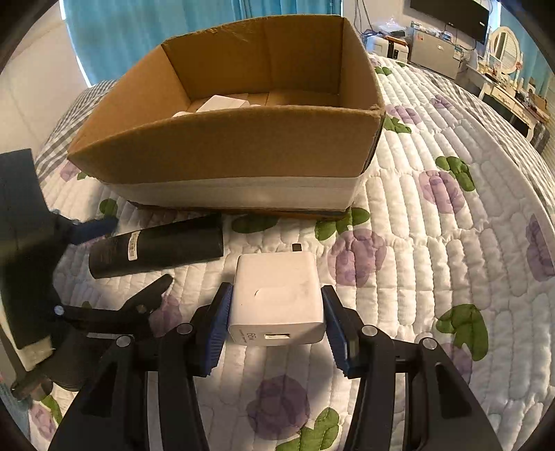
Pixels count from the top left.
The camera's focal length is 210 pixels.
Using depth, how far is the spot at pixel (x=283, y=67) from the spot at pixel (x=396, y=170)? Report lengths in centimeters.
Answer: They're about 17.6 cm apart.
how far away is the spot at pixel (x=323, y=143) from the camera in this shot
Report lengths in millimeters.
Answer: Somewhere near 86 mm.
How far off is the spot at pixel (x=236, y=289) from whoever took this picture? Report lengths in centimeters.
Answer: 11.0 cm or so.
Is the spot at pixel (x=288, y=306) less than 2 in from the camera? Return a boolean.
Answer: False
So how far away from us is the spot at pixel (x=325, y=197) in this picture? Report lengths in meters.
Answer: 0.131 m, roughly.
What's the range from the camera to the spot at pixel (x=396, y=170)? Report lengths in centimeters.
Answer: It's about 16.2 cm away.
